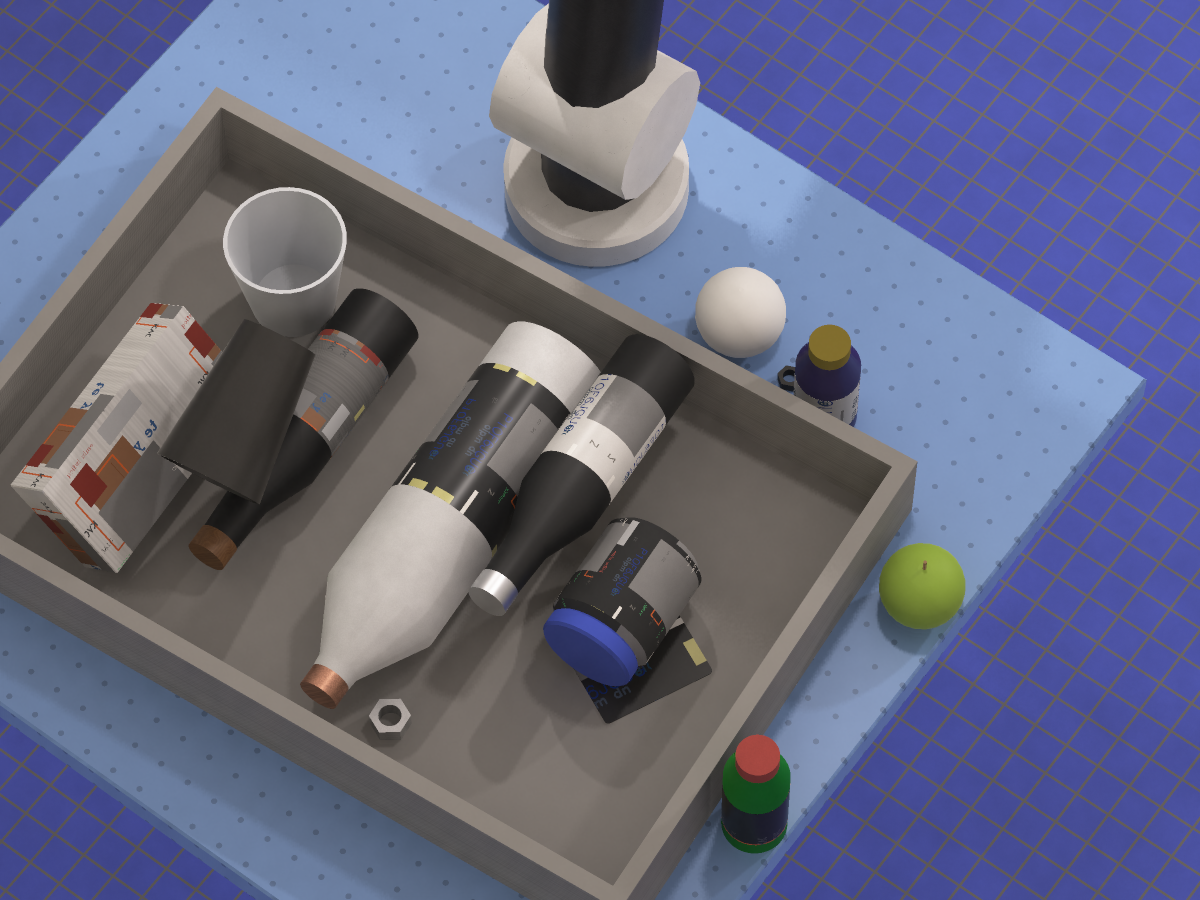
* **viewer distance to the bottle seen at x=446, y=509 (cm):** 304
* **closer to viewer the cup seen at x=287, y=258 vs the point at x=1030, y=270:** cup seen at x=287, y=258
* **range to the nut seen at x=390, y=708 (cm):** 306
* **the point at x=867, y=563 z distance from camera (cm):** 309
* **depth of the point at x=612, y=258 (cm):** 322
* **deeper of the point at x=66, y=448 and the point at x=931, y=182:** point at x=931, y=182
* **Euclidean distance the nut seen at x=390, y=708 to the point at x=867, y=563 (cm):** 35
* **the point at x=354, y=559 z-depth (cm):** 303
